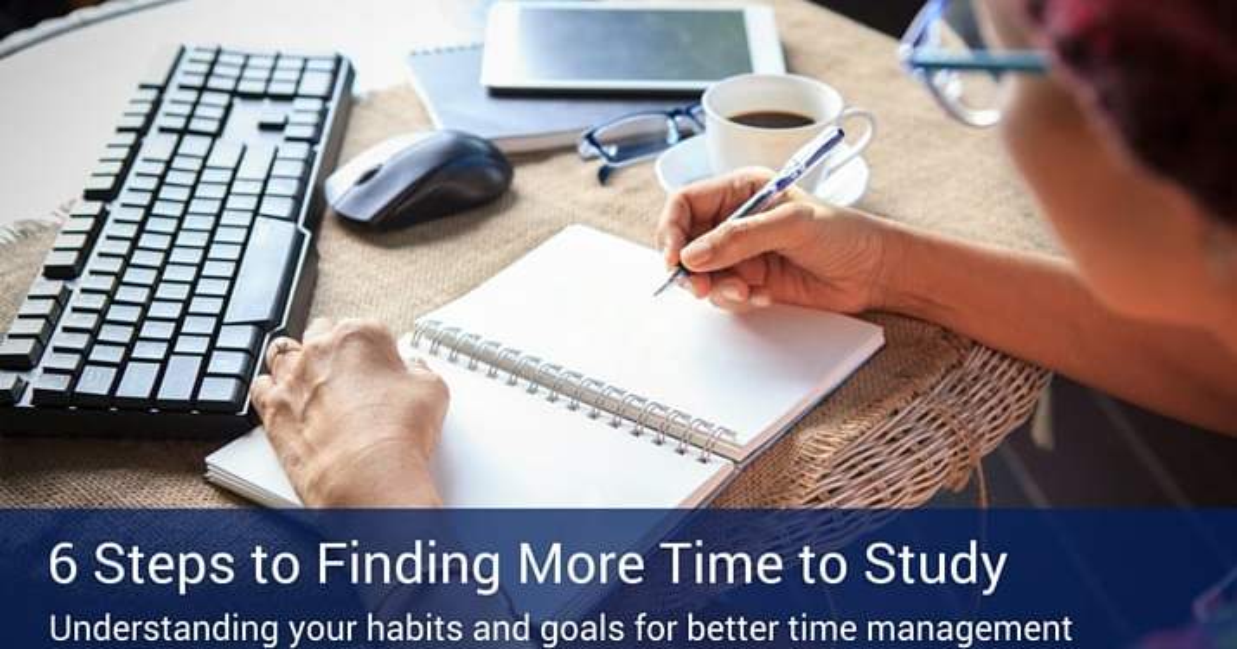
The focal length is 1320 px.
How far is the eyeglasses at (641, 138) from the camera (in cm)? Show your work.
Endpoints: (587, 160), (695, 103)
True span ≈ 10.4 cm
Span in pixels = √((695 − 587)² + (160 − 103)²) = 122 px
Distance = focal length × true span ÷ span in pixels = 1320 × 10.4 ÷ 122 = 112.5 cm
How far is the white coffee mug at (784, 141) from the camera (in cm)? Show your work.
Endpoints: (701, 104), (872, 138)
True span ≈ 13.6 cm
Span in pixels = √((872 − 701)² + (138 − 104)²) = 174 px
Distance = focal length × true span ÷ span in pixels = 1320 × 13.6 ÷ 174 = 103.2 cm
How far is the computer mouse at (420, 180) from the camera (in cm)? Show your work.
Endpoints: (328, 205), (507, 158)
True span ≈ 14.1 cm
Span in pixels = √((507 − 328)² + (205 − 158)²) = 185 px
Distance = focal length × true span ÷ span in pixels = 1320 × 14.1 ÷ 185 = 100.6 cm
